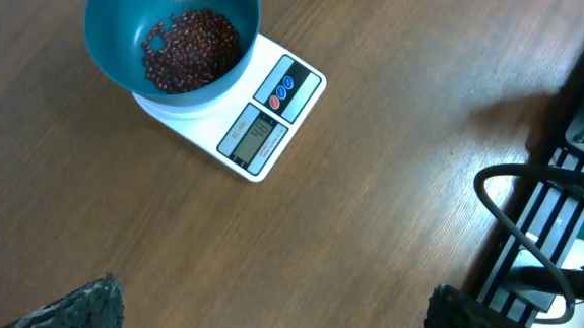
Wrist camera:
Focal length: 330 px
What does the arm have to do, in the gripper's frame, to bring its fingertips to the bowl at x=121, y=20? A rough figure will do.

left by 17 centimeters, then up by 7 centimeters, then forward by 32 centimeters

Is the scale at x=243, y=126 to the gripper's left or to its right?

left

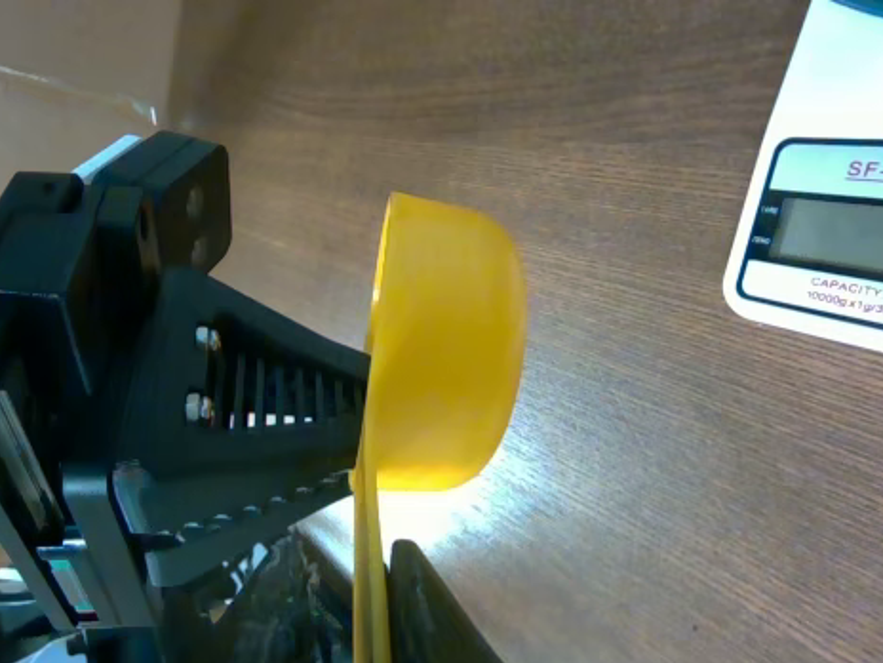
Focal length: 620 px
What does the arm have to do, in the gripper's frame, to bring its fingertips to the white scale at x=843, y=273? A rough figure will do.

right by 16 centimeters, then up by 1 centimeter, then forward by 12 centimeters

Is the yellow scoop to the gripper's left or to its right?

right

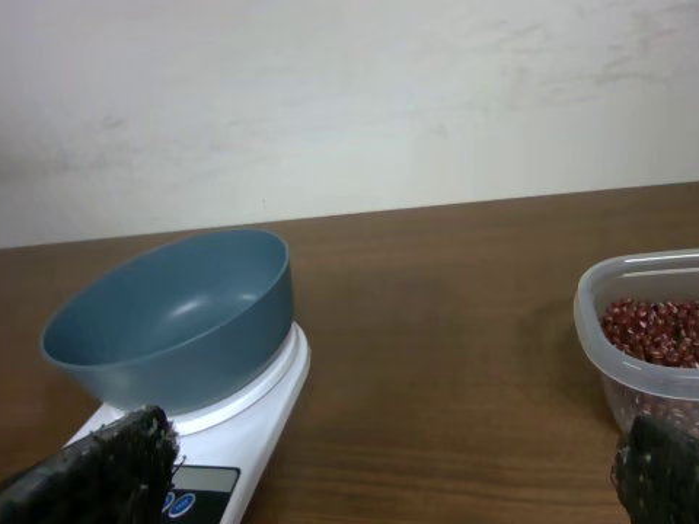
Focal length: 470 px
Is the white scale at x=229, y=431 to the gripper's left or to its right?

left

